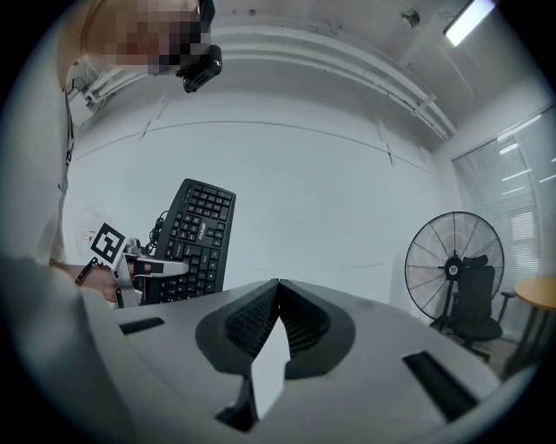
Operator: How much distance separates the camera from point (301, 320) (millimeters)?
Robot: ~76 mm.
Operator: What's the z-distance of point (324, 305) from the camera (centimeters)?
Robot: ~6.3 cm.
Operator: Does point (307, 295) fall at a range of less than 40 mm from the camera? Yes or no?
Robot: No.
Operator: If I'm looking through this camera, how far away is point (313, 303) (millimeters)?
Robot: ~68 mm.
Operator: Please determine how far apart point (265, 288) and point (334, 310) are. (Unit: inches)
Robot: ~2.0 in.
